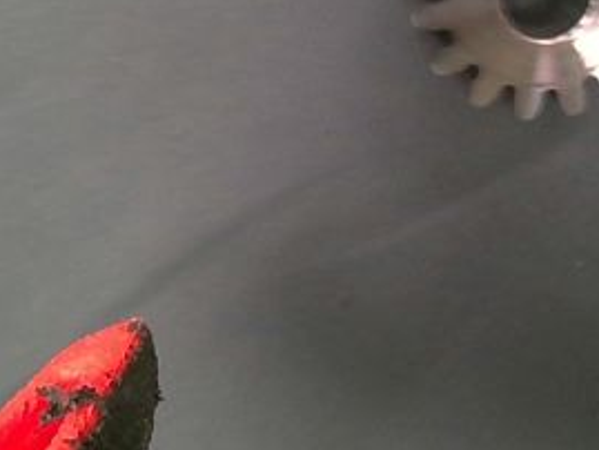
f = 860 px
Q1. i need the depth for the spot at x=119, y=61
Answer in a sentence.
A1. The depth is 16.3 centimetres.

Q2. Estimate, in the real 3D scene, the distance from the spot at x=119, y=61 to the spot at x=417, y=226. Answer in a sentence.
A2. That's roughly 6.7 centimetres.

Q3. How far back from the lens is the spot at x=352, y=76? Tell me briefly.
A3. About 16.3 centimetres.

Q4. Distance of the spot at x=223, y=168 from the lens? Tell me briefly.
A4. Close to 17.1 centimetres.

